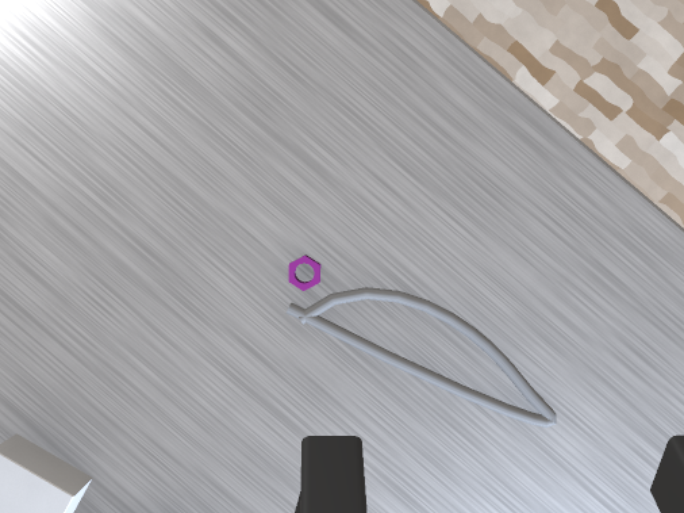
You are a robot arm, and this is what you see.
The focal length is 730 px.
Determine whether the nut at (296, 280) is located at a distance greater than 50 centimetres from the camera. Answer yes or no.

No.

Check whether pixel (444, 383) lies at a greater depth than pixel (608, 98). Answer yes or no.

No.

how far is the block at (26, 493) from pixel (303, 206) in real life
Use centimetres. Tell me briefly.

Somewhere around 20.5 centimetres.

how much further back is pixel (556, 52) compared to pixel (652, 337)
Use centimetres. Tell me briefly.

Just about 73.2 centimetres.

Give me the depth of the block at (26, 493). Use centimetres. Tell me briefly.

It's roughly 36.7 centimetres from the lens.

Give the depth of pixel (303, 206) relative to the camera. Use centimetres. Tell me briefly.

Roughly 38.1 centimetres from the viewpoint.

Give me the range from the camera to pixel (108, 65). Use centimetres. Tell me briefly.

Its depth is about 37.9 centimetres.

